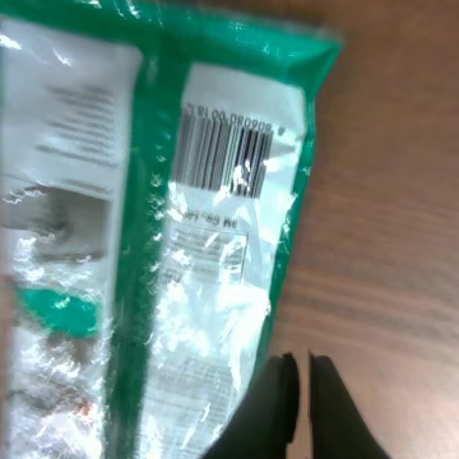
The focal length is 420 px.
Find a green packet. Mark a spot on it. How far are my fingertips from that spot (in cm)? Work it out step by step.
Where the fingertips would meet: pixel (292, 380), depth ~ 9.5 cm
Green packet: pixel (145, 255), depth ~ 17.7 cm
Forward = object depth - fingertip depth = 17.7 - 9.5 = 8.2 cm
Right of the fingertips ~ -6.3 cm
Down from the fingertips ~ -2.3 cm
Straight-line distance = sqrt(forward**2 + right**2 + down**2) = sqrt(8.2**2 + (-6.3)**2 + (-2.3)**2) = 10.6 cm
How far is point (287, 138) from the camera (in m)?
0.161
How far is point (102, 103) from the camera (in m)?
0.161
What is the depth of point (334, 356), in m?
0.198
